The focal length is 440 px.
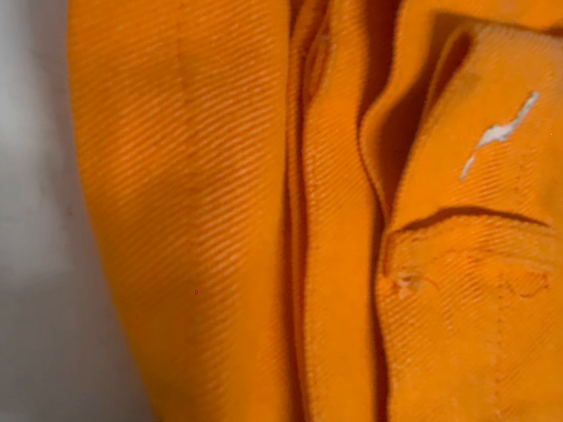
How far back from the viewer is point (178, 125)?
7.7 centimetres

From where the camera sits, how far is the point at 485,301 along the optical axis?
0.148 meters

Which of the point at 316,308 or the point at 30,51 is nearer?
the point at 30,51

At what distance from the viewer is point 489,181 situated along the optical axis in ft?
0.472

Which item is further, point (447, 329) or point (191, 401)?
point (447, 329)

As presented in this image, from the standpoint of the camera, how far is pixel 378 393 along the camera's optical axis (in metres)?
0.125

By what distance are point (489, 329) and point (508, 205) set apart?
1.43 inches

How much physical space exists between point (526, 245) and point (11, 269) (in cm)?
14.9

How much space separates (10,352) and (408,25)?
113 millimetres

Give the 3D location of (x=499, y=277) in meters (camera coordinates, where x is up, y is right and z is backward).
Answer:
(-0.018, 0.064, -0.151)

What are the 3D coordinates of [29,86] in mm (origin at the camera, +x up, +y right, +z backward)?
(23, -50, -80)

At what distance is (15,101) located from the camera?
0.079 metres

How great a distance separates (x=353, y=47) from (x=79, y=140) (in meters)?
0.067

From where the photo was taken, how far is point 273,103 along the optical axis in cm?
8.7

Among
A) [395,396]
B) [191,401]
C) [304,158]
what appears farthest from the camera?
[395,396]

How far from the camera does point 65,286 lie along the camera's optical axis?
8.7 cm

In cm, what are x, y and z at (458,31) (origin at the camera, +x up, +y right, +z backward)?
(4.4, 4.4, -12.3)

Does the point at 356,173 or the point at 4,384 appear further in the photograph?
the point at 356,173

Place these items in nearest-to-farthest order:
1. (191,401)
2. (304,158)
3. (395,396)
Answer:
1. (191,401)
2. (304,158)
3. (395,396)

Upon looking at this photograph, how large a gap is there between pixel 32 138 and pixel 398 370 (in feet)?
0.342

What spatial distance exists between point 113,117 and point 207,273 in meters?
0.031

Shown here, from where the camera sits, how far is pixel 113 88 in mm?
74

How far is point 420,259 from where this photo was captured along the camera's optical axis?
127mm
